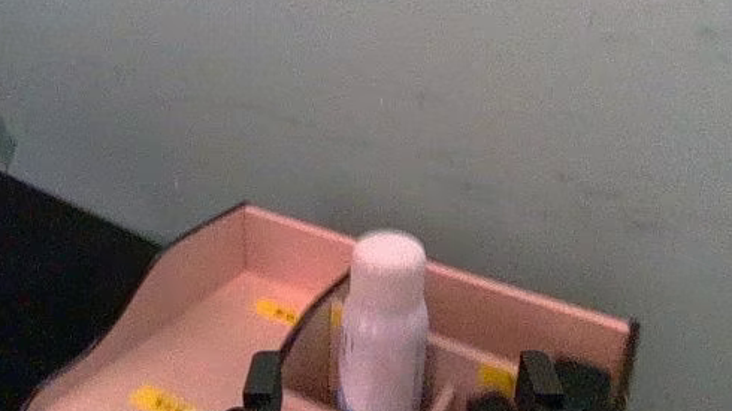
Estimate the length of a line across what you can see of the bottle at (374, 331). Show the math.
Physical size ≈ 4.0 cm
Edge pixels: (342, 329), (426, 336)
Size in pixels = sqrt((426 - 342)^2 + (336 - 329)^2) = 84 px
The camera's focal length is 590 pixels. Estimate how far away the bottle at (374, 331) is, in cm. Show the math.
Distance from the camera = focal length * physical size / size in pixels = 590 * 4.0 / 84 = 28.1 cm
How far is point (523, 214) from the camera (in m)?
0.408
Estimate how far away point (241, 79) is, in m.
0.507
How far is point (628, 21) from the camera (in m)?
0.333
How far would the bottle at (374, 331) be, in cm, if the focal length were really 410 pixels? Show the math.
Distance from the camera = focal length * physical size / size in pixels = 410 * 4.0 / 84 = 19.5 cm
